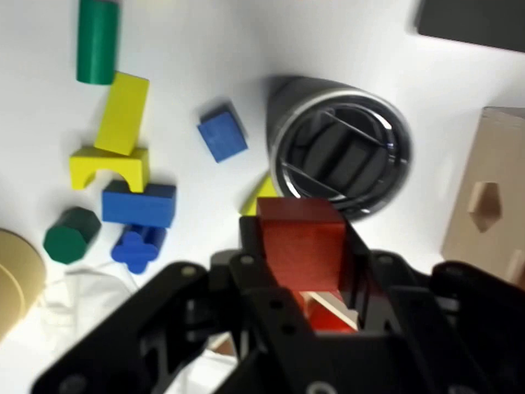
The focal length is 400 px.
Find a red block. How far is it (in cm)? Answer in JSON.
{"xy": [301, 249], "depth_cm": 14.7}
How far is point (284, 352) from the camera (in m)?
0.080
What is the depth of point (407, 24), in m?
0.307
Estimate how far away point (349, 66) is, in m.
0.321
